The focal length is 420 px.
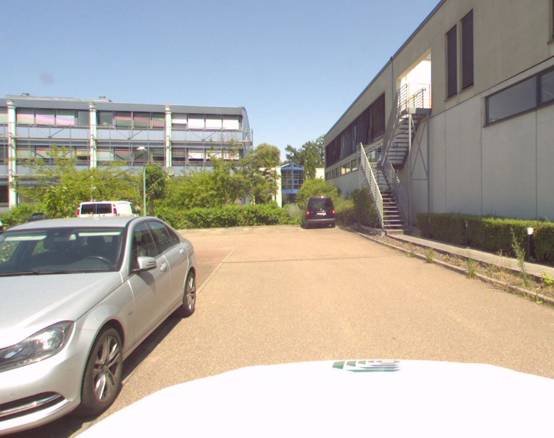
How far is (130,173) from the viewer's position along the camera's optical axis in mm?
31642

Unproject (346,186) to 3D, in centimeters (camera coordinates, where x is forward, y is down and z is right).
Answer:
(3780, -299, 660)

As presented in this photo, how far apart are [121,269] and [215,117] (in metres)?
36.5

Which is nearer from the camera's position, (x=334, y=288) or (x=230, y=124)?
(x=334, y=288)

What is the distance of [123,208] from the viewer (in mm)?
23987

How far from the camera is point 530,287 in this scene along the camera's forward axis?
6.15 metres

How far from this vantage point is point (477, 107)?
41.7 ft

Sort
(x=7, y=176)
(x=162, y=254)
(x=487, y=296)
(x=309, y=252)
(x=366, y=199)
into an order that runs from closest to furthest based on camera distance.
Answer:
(x=162, y=254)
(x=487, y=296)
(x=309, y=252)
(x=366, y=199)
(x=7, y=176)

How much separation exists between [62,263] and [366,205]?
15.6 m

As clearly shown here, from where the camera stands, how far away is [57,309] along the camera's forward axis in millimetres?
3354

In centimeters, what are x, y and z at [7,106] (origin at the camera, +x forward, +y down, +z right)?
(3869, -906, -2108)

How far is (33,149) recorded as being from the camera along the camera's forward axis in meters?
39.4

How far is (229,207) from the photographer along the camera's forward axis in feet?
91.7

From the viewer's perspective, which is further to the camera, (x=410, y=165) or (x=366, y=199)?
(x=366, y=199)

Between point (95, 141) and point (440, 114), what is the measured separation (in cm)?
3150

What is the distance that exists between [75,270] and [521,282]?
20.7 ft

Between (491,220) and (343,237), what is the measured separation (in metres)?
8.95

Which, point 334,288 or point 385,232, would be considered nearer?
point 334,288

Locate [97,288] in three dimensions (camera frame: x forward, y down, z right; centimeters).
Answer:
(378, 55, -139)

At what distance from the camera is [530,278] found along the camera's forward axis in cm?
659

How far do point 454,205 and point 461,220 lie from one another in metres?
3.49

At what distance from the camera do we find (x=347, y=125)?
3653 centimetres

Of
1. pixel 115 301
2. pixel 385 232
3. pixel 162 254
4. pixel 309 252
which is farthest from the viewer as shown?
pixel 385 232
